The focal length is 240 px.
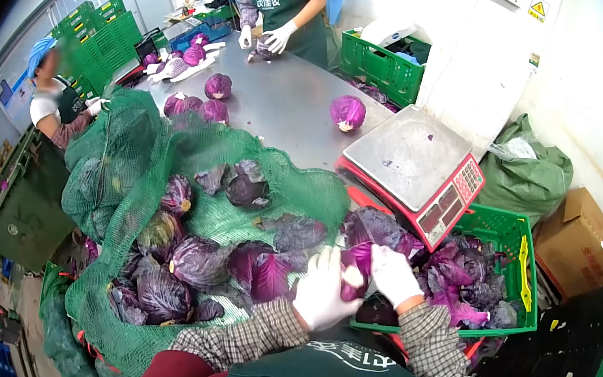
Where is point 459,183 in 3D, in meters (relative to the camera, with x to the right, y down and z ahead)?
(0.397, -0.021, 0.515)

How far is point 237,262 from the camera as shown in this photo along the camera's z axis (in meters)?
0.502

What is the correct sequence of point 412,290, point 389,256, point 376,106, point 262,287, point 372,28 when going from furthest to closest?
1. point 372,28
2. point 376,106
3. point 262,287
4. point 389,256
5. point 412,290

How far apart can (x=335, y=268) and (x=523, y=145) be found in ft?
3.728

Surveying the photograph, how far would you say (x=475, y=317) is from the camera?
447 mm

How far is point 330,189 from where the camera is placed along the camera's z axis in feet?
1.816

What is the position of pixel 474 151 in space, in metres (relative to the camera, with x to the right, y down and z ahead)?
(0.917, -0.221, 1.047)

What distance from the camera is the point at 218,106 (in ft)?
2.406

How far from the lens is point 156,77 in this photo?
1.044m

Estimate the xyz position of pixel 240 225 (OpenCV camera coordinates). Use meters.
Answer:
(-0.155, 0.091, 0.592)

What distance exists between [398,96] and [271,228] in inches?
44.56

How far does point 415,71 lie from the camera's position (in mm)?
1068

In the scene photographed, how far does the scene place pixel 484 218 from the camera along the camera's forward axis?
2.143 feet

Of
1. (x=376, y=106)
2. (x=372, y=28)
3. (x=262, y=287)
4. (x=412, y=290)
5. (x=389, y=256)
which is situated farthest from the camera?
(x=372, y=28)

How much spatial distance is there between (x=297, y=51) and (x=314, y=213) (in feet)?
3.251

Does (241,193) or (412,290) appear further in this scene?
(241,193)

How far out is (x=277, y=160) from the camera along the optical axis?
564 millimetres

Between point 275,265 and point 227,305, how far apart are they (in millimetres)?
149

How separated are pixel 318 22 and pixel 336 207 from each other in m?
1.081

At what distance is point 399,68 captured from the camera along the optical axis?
1.138 meters

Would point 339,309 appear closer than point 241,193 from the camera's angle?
Yes

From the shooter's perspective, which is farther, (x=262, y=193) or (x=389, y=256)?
(x=262, y=193)

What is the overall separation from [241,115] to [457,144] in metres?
0.711
